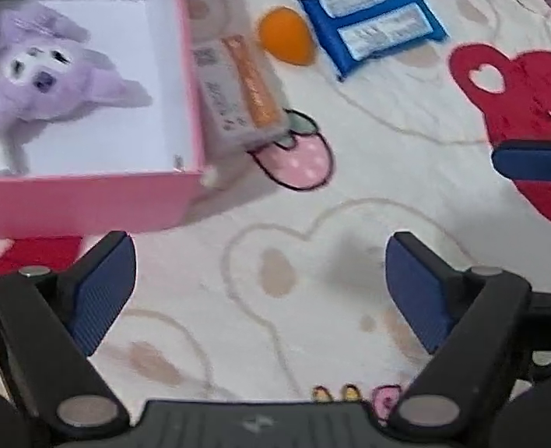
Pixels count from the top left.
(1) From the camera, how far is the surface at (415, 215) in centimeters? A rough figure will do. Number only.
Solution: 46
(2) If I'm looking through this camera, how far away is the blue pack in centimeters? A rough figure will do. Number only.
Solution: 49
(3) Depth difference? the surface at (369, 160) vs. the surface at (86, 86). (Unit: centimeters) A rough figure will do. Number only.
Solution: 8
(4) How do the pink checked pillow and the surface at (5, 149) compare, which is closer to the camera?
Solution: Not in view
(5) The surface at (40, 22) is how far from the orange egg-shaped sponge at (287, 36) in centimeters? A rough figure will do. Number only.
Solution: 20
